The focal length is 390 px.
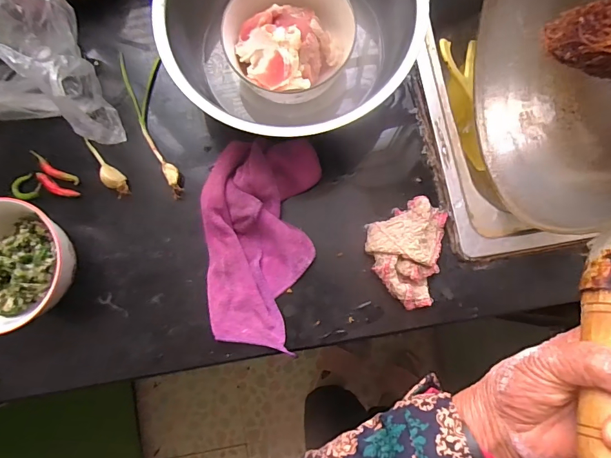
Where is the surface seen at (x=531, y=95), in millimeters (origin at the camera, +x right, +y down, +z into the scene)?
(263, -155, 463)

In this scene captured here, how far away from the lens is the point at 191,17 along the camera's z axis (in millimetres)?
420

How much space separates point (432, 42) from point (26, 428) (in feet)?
2.93

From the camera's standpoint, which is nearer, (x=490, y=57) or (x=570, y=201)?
(x=570, y=201)

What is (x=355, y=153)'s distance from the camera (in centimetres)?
46.4

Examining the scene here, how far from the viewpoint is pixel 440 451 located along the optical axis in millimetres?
273

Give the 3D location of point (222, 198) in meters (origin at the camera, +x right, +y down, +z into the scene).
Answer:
(-0.089, -0.032, 0.412)

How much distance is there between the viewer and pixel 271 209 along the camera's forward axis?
0.43m

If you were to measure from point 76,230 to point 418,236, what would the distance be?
38.3 centimetres

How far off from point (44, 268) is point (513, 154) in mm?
520

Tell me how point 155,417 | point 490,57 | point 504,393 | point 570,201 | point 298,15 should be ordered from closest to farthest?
point 504,393
point 570,201
point 298,15
point 490,57
point 155,417

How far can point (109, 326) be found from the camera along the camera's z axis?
1.401 feet

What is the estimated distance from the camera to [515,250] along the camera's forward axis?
1.421ft

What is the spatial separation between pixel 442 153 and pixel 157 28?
12.95 inches

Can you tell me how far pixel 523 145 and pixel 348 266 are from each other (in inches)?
9.57

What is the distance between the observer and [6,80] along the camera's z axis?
459mm

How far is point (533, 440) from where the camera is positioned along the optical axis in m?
0.27

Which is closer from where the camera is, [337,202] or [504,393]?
[504,393]

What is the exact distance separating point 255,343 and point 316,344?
6.7 centimetres

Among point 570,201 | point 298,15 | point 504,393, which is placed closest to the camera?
point 504,393

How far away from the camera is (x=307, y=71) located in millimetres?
423

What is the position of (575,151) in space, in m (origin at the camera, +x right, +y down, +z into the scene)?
(0.273, -0.078, 0.404)
